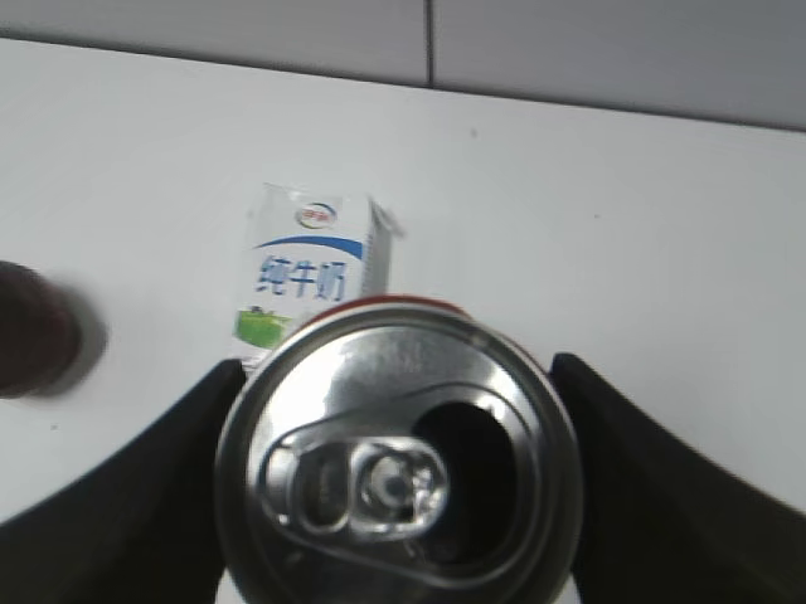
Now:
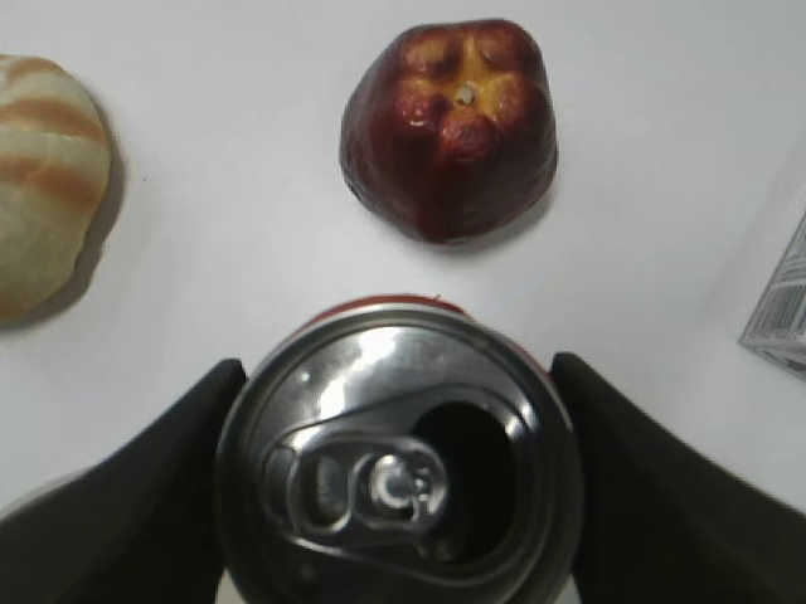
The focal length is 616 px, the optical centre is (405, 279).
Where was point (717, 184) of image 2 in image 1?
[205, 284]
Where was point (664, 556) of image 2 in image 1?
on the gripper
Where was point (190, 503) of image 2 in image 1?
on the gripper
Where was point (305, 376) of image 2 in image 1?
moved
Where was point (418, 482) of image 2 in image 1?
moved
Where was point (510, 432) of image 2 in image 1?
moved
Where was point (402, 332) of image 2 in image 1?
moved
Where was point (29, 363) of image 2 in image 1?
out of view
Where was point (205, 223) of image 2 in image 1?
out of view
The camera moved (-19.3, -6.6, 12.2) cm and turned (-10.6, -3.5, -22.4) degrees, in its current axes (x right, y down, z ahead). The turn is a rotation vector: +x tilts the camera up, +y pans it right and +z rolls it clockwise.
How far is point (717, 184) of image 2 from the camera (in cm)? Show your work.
In image 1: (205, 284)
Lens distortion: small
Corrected for the turn = (205, 284) rotated by (10.6, 3.5, 22.4) degrees = (276, 102)
Shift in x = 276 - 717 = -441 px
Pixels from centre = 276 - 405 = -129 px
Depth = (focal length * move right - pixels from centre * move ahead) / shift = (616 * (-19.3) - (-129) * 12.2) / (-441) = (-11888.8 - (-1573.8)) / (-441) = -10315 / (-441) = 23.4 cm
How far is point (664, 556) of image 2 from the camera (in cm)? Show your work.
In image 1: it moves with the camera, so can't triangulate
Depth ~ 7.0 cm
